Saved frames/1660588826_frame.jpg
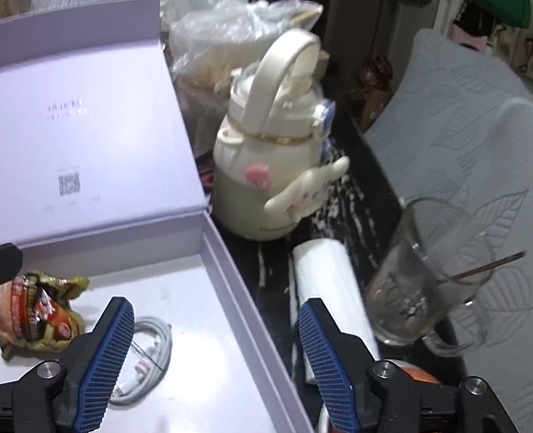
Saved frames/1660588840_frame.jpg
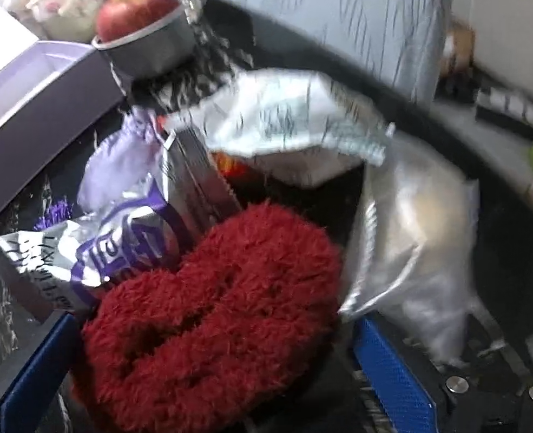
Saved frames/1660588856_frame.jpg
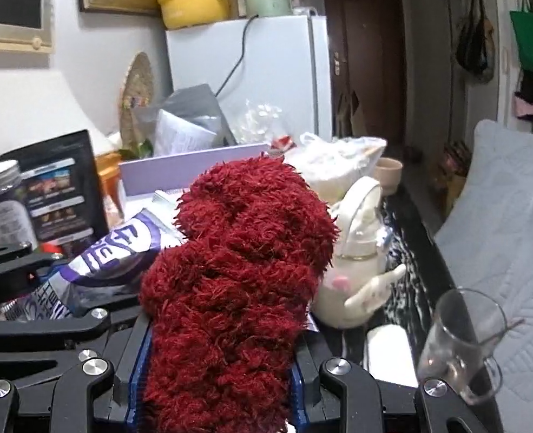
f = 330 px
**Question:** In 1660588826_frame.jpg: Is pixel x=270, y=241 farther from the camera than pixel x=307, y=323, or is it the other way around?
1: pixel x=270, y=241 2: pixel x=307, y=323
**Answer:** 1: pixel x=270, y=241

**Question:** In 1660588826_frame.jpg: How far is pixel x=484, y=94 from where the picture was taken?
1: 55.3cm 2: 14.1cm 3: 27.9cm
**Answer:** 1: 55.3cm

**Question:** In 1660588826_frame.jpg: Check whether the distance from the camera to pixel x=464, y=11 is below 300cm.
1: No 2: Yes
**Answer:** 2: Yes

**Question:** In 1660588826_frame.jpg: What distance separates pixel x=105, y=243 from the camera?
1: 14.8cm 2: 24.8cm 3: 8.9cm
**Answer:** 2: 24.8cm

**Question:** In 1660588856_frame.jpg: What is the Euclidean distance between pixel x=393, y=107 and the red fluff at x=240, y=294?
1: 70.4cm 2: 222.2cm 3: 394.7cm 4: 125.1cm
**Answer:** 3: 394.7cm

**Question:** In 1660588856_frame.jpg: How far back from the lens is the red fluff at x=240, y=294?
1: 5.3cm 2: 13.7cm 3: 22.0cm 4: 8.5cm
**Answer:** 4: 8.5cm

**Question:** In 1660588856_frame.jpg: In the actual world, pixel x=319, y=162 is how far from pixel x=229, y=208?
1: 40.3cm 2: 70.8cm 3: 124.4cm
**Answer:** 1: 40.3cm

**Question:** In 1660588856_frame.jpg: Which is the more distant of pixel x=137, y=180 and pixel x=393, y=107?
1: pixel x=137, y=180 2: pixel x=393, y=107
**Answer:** 2: pixel x=393, y=107

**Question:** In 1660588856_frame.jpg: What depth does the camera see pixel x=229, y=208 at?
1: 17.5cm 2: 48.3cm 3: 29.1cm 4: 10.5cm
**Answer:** 4: 10.5cm

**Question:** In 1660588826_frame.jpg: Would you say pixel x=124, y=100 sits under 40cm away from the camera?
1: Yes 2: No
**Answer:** 1: Yes

